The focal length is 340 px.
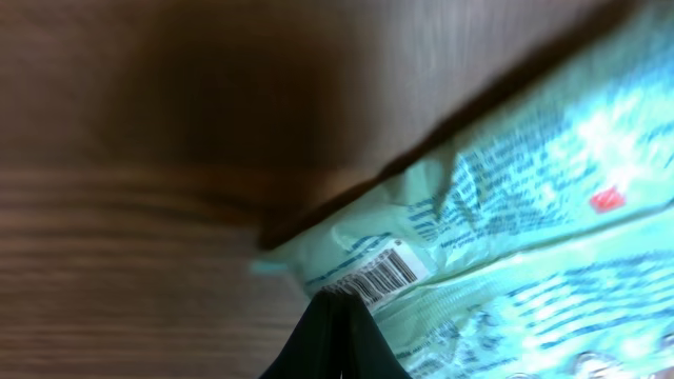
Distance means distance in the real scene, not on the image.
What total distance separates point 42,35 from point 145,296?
8.1 cm

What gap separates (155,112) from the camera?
9.4cm

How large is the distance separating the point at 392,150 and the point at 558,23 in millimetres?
53

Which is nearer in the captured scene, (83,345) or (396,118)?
(396,118)

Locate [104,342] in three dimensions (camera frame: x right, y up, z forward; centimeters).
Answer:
(-8.3, -5.4, 12.0)

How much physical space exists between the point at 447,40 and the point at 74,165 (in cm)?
11.0

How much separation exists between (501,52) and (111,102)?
0.348ft

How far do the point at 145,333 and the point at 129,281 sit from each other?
21 mm

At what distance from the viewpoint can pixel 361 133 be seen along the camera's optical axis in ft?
0.315

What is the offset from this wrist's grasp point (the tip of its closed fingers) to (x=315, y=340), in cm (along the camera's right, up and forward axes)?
(-0.4, 0.4, -2.8)

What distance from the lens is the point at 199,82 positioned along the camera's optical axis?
0.300 ft

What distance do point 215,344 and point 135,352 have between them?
3.0cm

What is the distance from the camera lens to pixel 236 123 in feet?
0.311

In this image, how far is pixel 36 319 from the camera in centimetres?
11.7

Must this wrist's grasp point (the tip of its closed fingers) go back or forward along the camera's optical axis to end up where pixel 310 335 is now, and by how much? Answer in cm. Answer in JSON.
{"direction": "back", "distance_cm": 2.7}

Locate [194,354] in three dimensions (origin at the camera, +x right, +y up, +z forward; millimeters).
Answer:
(-52, -59, 122)

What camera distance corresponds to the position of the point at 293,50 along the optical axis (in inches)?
3.49

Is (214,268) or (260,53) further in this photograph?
(214,268)

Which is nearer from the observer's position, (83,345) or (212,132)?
(212,132)

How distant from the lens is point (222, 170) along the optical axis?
0.325 feet

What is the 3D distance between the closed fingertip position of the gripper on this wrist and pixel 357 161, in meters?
0.043

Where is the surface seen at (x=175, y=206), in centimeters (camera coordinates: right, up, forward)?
(-4.9, -0.5, 10.3)

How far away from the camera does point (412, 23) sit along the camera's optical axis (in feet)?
0.285

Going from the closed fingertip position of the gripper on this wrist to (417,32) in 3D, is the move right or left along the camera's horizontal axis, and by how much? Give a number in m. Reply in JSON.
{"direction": "right", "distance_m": 0.021}

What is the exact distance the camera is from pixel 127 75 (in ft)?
0.297
